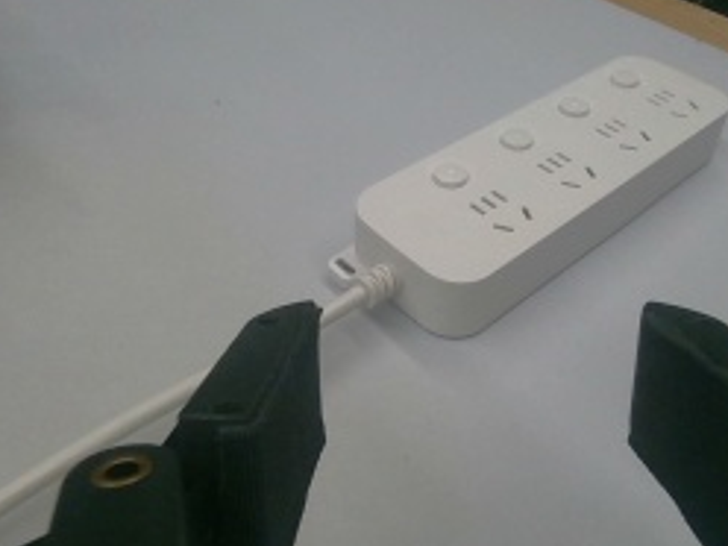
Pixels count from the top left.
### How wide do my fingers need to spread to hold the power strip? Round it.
Around 3 in

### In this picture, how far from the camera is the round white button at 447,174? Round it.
Around 10 in

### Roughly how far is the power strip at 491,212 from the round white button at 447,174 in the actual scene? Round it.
Around 1 in

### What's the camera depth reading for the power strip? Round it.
Around 10 in

